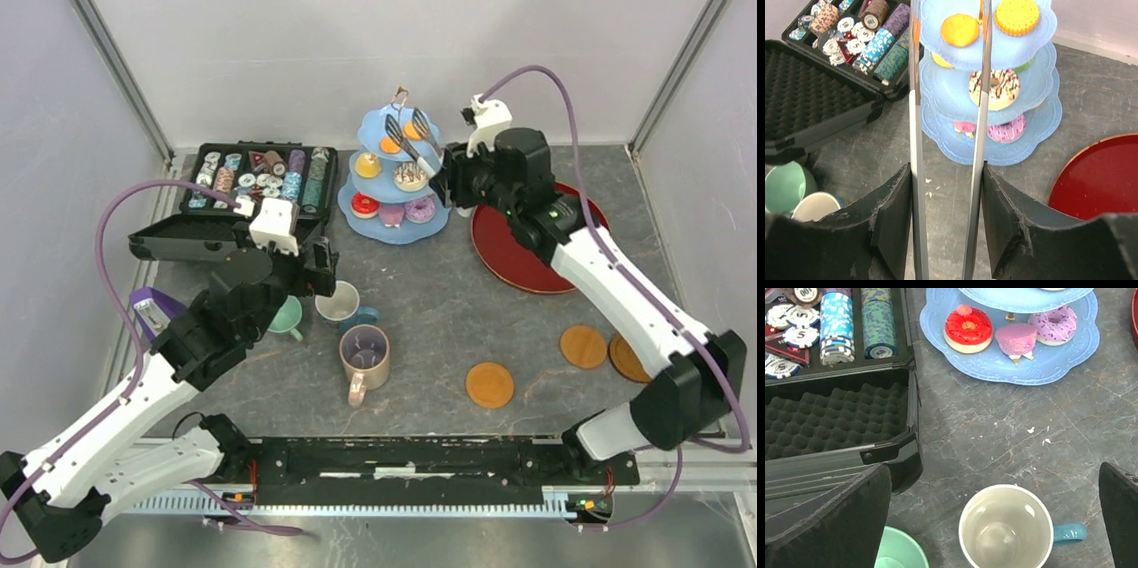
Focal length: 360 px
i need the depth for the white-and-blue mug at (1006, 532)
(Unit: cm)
approx. 40.3 centimeters
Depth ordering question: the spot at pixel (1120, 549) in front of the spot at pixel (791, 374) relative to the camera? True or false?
true
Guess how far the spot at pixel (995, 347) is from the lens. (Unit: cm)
approx. 50.6 centimeters
